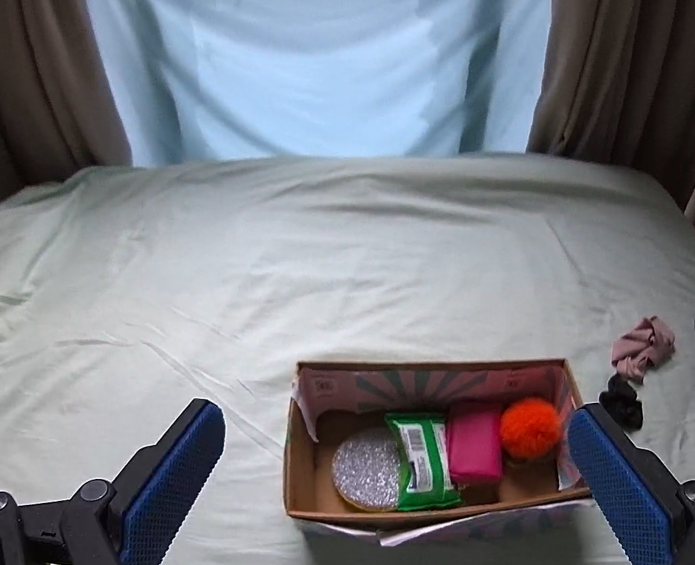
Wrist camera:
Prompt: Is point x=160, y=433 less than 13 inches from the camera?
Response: No.

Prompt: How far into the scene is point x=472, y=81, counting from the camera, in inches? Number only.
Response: 37.4

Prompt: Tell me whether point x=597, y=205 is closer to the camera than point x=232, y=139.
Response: Yes.

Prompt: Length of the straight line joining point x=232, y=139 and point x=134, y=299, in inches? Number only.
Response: 25.2

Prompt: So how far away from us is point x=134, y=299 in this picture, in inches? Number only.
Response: 25.0

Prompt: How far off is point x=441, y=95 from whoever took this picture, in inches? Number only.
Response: 38.9

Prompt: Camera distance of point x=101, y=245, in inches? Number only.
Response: 29.2

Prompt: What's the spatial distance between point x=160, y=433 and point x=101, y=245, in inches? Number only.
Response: 18.5

